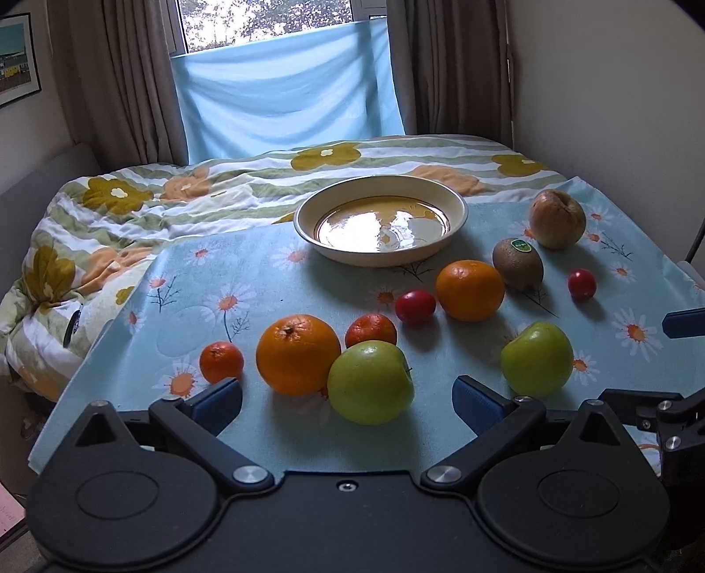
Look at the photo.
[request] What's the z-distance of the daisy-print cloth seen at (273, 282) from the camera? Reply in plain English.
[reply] The depth is 33.7 cm.
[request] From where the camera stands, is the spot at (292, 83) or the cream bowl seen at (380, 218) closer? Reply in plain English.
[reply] Closer: the cream bowl seen at (380, 218)
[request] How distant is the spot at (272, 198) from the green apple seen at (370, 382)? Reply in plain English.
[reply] Around 89.0 cm.
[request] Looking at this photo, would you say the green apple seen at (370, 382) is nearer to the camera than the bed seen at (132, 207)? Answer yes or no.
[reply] yes
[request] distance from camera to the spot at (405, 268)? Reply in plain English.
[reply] 32.8 cm from the camera.
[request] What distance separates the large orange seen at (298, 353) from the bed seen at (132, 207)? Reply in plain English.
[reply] Approximately 118.0 cm.
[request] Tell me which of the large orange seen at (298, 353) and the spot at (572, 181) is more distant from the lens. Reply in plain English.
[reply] That's the spot at (572, 181).
